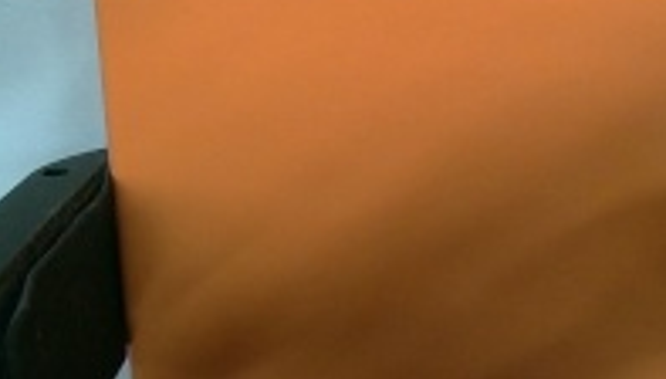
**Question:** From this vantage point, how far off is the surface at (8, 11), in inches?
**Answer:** 3.7 in

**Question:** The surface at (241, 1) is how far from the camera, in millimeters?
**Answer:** 76 mm

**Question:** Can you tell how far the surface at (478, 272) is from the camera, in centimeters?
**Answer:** 8.3 cm

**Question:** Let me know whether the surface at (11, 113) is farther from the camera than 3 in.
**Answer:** yes

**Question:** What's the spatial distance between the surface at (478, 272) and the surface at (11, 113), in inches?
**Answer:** 2.5 in

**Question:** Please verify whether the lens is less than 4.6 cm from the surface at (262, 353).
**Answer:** no

